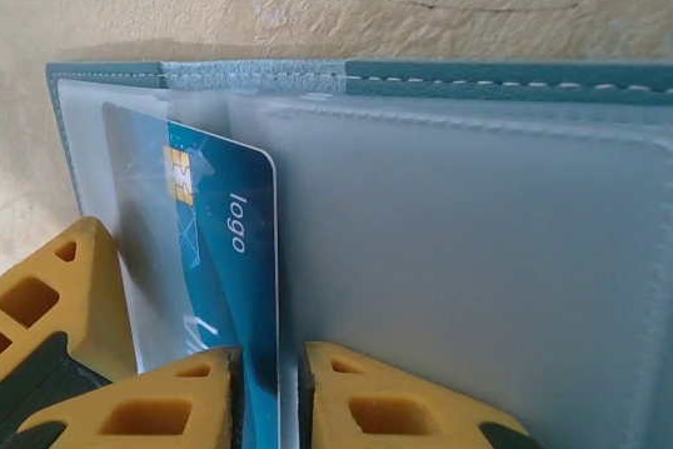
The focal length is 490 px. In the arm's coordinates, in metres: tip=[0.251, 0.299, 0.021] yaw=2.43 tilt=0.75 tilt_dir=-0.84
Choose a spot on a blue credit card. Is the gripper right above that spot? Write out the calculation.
Blue credit card: at (230, 254)
Where the gripper would land: (276, 363)
Offset right in the picture ≈ -0.013 m
Offset up in the picture ≈ 0.018 m
Picture right, in the arm's axes = (cos(yaw), sin(yaw)) = (cos(2.43), sin(2.43)) = (-0.757, 0.653)
Picture up, in the arm's axes = (-sin(yaw), cos(yaw)) = (-0.653, -0.757)
Move = offset right × picture right + offset up × picture up = -0.013 × (-0.757, 0.653) + 0.018 × (-0.653, -0.757) = (-0.002, -0.022) m
Target = tip + move = (0.251, 0.299) + (-0.002, -0.022) = (0.249, 0.277) m
Length of the move = √((-0.002)² + (-0.022)²) = 0.022 m
Lined up (within 0.02 m)? 0.022 ≥ 0.02, so no
